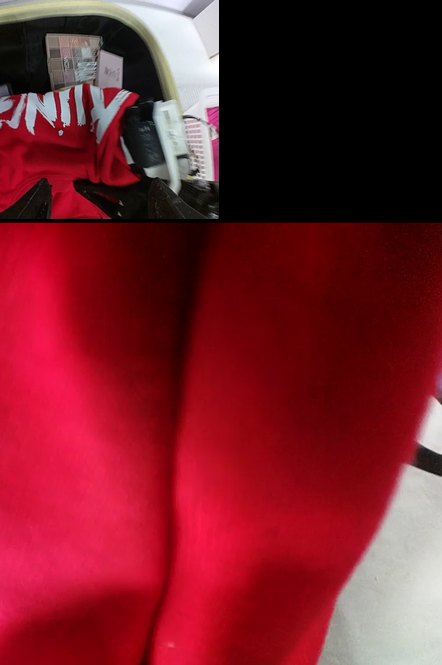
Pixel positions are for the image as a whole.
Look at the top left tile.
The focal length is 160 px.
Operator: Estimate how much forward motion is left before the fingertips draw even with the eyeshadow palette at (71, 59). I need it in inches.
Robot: 7.3 inches
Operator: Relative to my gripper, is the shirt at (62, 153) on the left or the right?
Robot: left
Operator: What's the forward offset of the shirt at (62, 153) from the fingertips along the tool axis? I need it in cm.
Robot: 5.8 centimetres
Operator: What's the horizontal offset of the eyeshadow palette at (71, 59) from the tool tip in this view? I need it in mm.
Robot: left 47 millimetres
